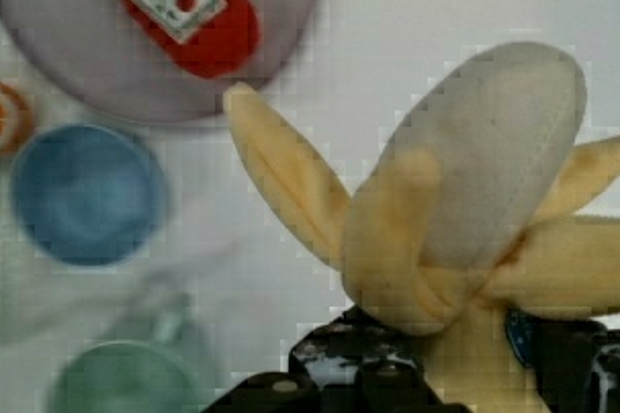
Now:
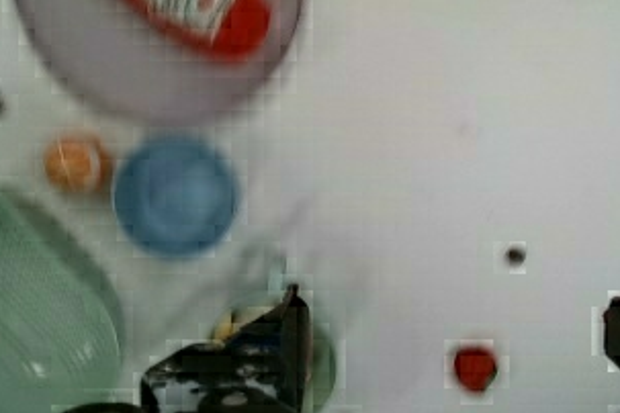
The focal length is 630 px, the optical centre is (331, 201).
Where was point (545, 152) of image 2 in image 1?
out of view
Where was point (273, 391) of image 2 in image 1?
on the gripper
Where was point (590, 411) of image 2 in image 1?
out of view
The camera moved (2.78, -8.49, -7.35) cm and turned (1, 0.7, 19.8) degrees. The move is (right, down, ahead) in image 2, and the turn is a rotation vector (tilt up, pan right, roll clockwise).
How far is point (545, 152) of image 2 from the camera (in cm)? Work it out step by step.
Same point in image 1: out of view, so can't triangulate
Depth by eye: about 55.2 cm
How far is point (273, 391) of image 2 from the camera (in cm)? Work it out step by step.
Same point in image 1: it moves with the camera, so can't triangulate
Depth by eye: about 10.9 cm
